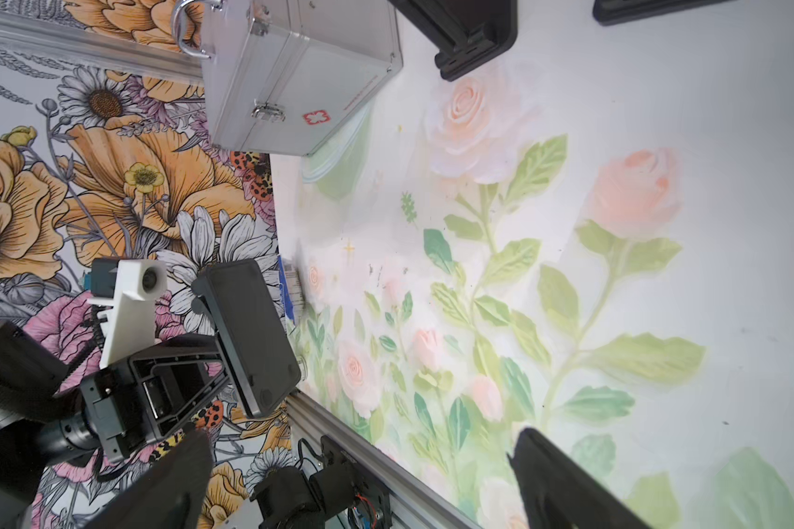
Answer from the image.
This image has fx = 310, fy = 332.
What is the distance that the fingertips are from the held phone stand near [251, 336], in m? 0.169
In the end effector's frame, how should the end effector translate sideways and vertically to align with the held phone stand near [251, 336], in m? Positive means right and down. [-0.087, 0.069]
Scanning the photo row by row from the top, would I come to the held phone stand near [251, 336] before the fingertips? yes
